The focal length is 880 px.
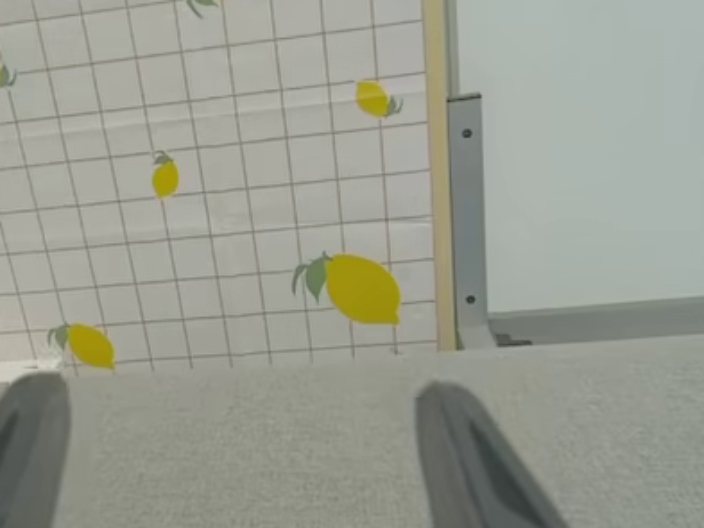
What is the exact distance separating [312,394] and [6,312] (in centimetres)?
68.0

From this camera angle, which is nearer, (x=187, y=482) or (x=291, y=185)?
(x=187, y=482)

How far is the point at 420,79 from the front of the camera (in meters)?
0.922

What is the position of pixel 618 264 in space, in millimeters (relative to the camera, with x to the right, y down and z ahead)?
(323, 2, 1151)

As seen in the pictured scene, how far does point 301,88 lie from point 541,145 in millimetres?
318

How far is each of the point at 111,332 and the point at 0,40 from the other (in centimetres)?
35.0

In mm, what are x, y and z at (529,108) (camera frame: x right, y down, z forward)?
(199, -177, 1067)

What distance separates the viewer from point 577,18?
3.383 feet

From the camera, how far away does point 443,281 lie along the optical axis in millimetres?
998

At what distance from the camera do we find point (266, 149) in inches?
37.17

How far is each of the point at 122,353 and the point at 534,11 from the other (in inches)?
23.77

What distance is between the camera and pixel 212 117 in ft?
3.060

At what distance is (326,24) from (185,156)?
200 millimetres

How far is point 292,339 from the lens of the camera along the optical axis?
1020 mm

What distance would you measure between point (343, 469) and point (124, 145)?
0.645 metres

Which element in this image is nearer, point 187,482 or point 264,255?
point 187,482

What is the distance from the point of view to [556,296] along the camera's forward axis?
3.825 ft

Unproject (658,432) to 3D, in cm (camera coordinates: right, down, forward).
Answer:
(13.0, 7.3, 40.0)

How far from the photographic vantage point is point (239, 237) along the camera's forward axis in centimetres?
97.9

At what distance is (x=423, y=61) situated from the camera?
0.915m

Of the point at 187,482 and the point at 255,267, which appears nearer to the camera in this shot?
the point at 187,482
